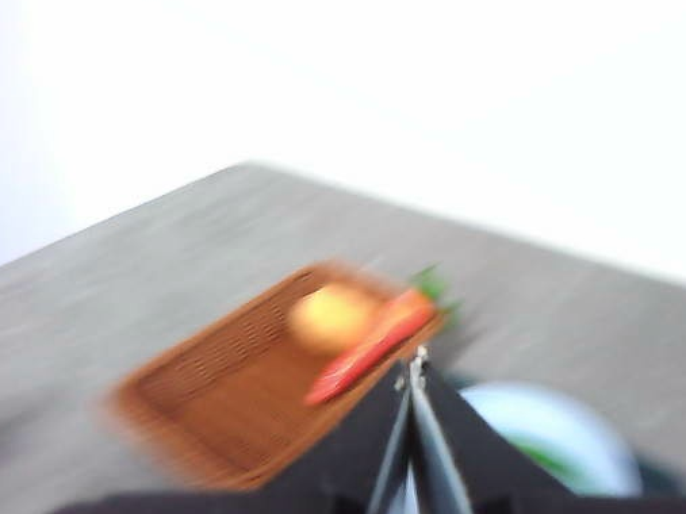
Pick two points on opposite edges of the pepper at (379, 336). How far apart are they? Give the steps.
Actual size ≈ 15.6 cm
Edge pixels: (305, 400), (425, 297)
Apparent size = √((425 - 305)² + (400 - 297)²) = 158 px
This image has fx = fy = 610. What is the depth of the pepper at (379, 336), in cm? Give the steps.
Depth = focal length · actual size / apparent size = 610 · 15.6 / 158 = 60.2 cm
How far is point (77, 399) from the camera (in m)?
0.619
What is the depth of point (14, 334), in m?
0.707
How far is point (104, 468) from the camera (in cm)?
54.6
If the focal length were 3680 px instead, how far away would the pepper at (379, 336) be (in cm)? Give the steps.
Depth = focal length · actual size / apparent size = 3680 · 15.6 / 158 = 363.3 cm
